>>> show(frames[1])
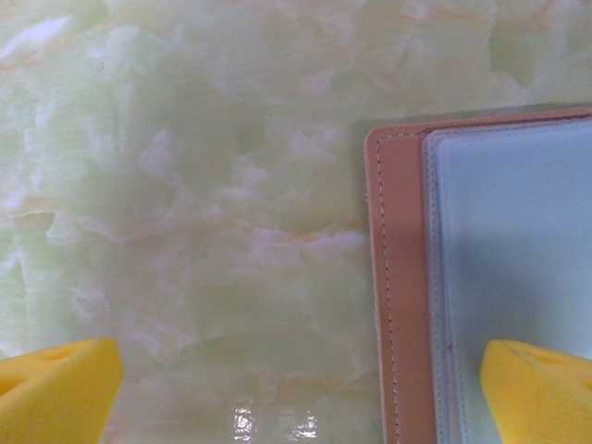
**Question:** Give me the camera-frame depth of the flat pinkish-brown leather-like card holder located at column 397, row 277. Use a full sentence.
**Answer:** The estimated depth of the flat pinkish-brown leather-like card holder located at column 397, row 277 from the camera is 10.6 centimeters.

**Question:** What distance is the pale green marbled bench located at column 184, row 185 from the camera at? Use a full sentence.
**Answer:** The picture puts the pale green marbled bench located at column 184, row 185 at a depth of 11.5 centimeters.

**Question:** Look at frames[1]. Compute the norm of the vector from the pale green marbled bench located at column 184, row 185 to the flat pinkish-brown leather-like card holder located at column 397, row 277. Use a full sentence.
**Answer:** The vector from the pale green marbled bench located at column 184, row 185 to the flat pinkish-brown leather-like card holder located at column 397, row 277 has a length of 7.1 centimeters.

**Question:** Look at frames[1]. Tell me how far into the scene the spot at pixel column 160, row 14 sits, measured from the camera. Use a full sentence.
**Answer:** The picture puts the spot at pixel column 160, row 14 at a depth of 11.8 centimeters.

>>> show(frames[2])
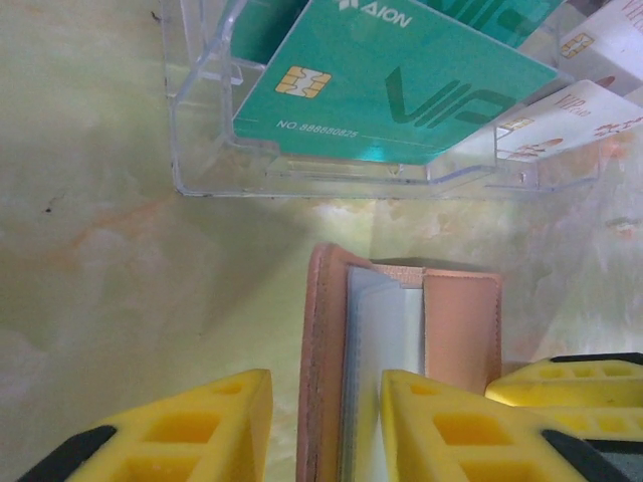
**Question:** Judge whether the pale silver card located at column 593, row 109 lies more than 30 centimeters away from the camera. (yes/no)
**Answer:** no

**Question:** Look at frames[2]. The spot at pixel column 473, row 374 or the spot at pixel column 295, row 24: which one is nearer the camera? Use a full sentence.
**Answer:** Weighing the spot at pixel column 473, row 374 against the spot at pixel column 295, row 24 for camera distance, the nearer is the spot at pixel column 295, row 24.

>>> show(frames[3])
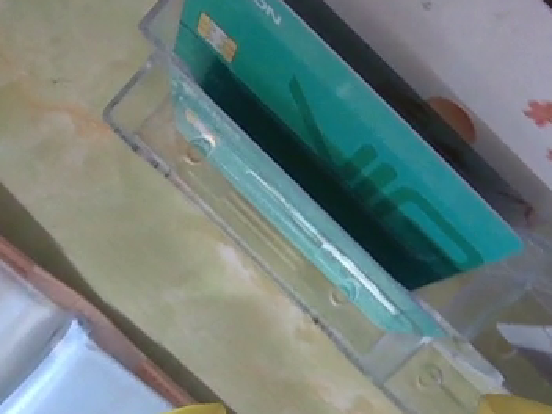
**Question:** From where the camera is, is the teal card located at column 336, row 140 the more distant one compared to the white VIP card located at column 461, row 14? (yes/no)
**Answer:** yes

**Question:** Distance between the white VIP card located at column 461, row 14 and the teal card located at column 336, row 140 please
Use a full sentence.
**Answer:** The white VIP card located at column 461, row 14 and the teal card located at column 336, row 140 sit about 4.1 centimeters from each other.

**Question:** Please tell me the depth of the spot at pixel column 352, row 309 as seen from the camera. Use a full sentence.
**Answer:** The spot at pixel column 352, row 309 lies at roughly 18.7 centimeters from the camera.

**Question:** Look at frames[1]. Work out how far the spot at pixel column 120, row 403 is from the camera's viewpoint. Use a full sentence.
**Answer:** Seen from the camera, the spot at pixel column 120, row 403 lies at a depth of 11.6 centimeters.

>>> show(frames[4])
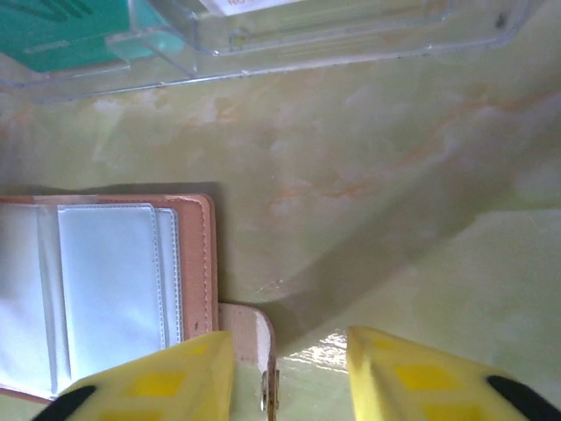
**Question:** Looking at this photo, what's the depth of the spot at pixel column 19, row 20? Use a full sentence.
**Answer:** The depth at the spot at pixel column 19, row 20 is 12.1 centimeters.

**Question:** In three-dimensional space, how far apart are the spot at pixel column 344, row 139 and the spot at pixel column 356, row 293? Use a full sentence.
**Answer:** The segment joining the spot at pixel column 344, row 139 and the spot at pixel column 356, row 293 has a length of 4.9 centimeters.

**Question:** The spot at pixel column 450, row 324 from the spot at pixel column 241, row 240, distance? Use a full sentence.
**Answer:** The distance separating the spot at pixel column 450, row 324 and the spot at pixel column 241, row 240 is roughly 7.2 centimeters.

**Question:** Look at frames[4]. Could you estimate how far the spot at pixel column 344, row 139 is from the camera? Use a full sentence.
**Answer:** The spot at pixel column 344, row 139 appears at a camera distance of 10.6 centimeters.

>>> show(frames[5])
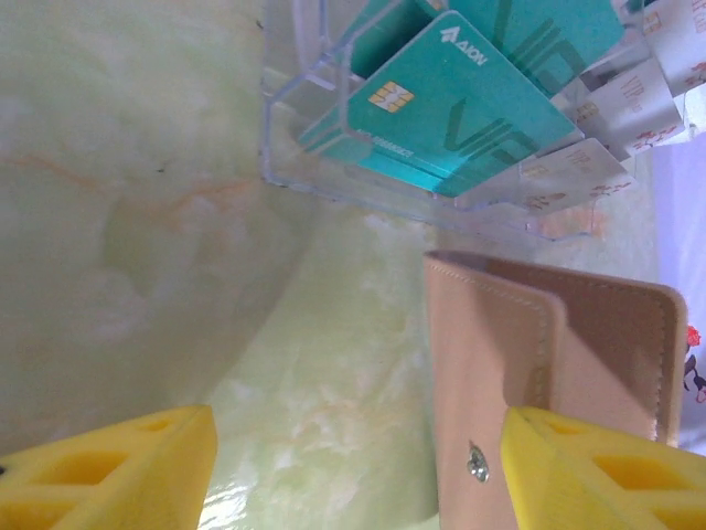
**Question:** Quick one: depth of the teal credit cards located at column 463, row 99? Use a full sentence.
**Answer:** Relative to the camera, the teal credit cards located at column 463, row 99 sit at a depth of 12.3 centimeters.

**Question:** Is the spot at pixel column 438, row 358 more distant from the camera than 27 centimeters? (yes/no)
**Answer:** no

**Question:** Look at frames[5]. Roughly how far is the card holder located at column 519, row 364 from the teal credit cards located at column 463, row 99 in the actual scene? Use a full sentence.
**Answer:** The real-world distance between the card holder located at column 519, row 364 and the teal credit cards located at column 463, row 99 is approximately 7.4 centimeters.

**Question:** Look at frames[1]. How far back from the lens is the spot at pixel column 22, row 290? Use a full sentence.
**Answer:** The estimated depth of the spot at pixel column 22, row 290 from the camera is 12.2 centimeters.

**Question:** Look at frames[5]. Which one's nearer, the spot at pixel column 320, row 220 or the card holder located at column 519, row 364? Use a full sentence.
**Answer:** Comparing the spot at pixel column 320, row 220 with the card holder located at column 519, row 364, the nearer to the camera is the card holder located at column 519, row 364.

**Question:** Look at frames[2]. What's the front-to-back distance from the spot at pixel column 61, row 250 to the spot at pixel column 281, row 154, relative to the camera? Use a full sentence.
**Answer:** The depth of the spot at pixel column 281, row 154 exceeds that of the spot at pixel column 61, row 250 by 3.4 centimeters.

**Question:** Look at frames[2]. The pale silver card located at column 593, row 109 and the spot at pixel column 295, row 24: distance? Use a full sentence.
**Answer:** The segment joining the pale silver card located at column 593, row 109 and the spot at pixel column 295, row 24 has a length of 13.2 centimeters.

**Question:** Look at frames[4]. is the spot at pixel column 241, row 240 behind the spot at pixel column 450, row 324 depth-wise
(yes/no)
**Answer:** yes

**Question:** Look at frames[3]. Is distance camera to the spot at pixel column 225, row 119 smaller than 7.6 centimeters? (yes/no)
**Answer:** no

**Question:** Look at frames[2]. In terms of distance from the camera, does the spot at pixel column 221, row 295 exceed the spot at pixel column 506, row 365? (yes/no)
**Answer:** no

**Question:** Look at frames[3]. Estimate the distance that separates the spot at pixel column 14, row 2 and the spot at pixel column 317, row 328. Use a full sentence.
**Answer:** The spot at pixel column 14, row 2 and the spot at pixel column 317, row 328 sit about 13.5 centimeters from each other.

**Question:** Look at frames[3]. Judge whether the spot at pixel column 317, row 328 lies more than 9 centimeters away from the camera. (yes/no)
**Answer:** yes

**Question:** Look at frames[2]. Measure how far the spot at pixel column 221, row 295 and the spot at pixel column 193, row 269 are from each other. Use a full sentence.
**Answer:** As the crow flies, the spot at pixel column 221, row 295 to the spot at pixel column 193, row 269 is 1.0 centimeters.

